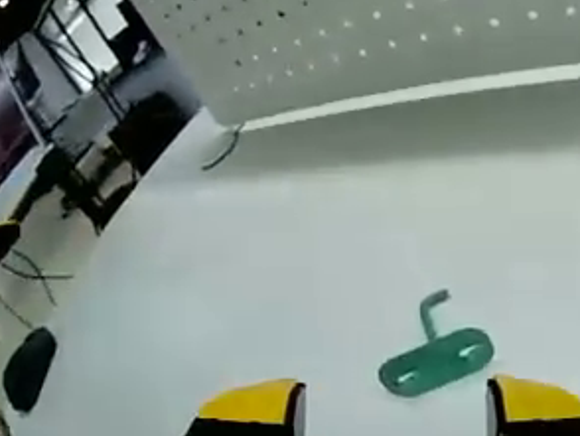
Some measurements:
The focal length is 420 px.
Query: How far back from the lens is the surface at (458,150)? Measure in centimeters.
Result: The surface at (458,150) is at a depth of 23.3 centimeters.
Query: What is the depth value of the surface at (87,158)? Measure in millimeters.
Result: From the viewpoint of this photo, the surface at (87,158) is 4157 millimeters away.
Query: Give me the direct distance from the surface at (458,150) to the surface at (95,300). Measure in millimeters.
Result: A string stretched from the surface at (458,150) to the surface at (95,300) would measure 368 millimeters.
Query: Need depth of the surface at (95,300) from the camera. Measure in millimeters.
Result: Relative to the camera, the surface at (95,300) sits at a depth of 394 millimeters.
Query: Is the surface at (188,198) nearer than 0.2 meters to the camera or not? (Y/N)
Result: N
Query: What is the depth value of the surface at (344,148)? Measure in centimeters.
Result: In camera coordinates, the surface at (344,148) has a depth of 30.8 centimeters.
